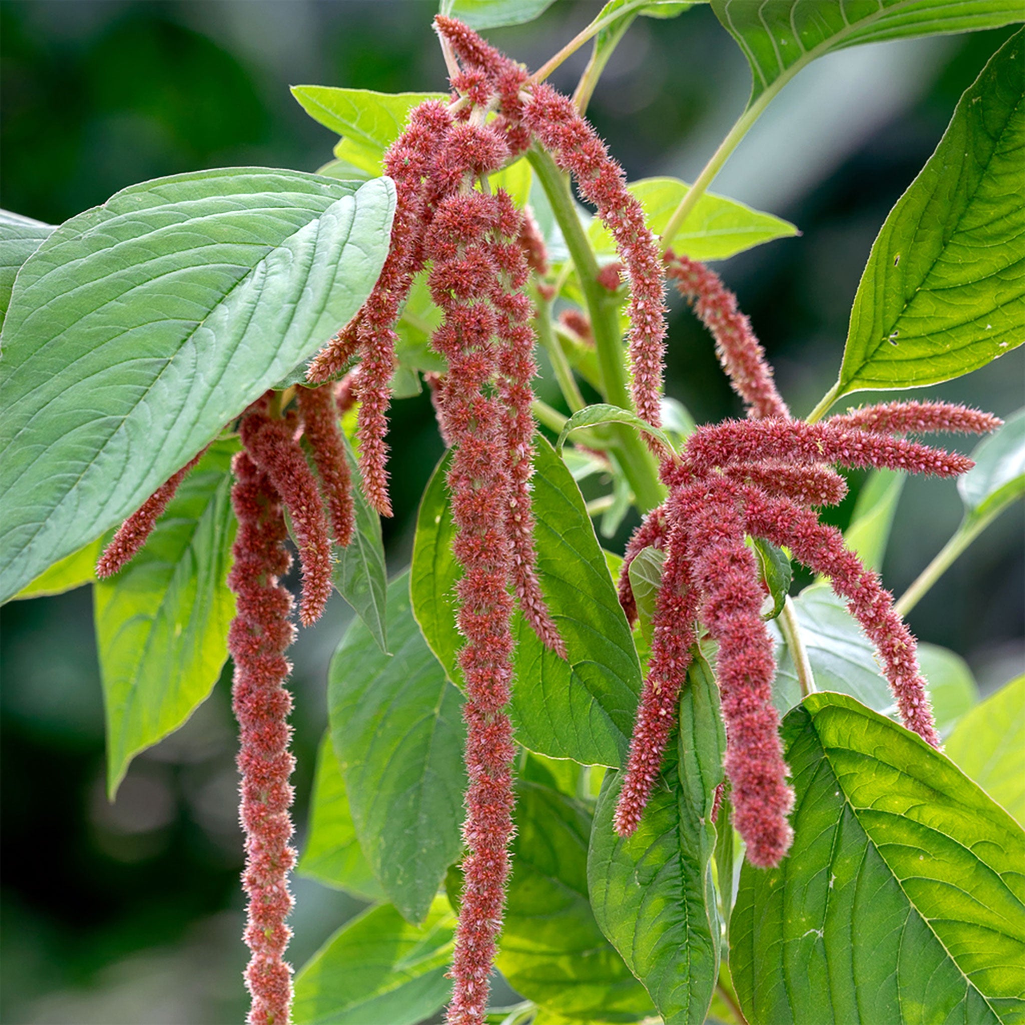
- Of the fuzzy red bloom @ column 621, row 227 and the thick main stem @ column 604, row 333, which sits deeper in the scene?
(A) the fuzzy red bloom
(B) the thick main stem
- (B) the thick main stem
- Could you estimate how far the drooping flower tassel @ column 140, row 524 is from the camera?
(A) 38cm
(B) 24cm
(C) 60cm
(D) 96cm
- (A) 38cm
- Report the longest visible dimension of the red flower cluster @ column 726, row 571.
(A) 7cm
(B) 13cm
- (B) 13cm
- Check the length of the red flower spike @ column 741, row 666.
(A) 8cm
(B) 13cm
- (A) 8cm
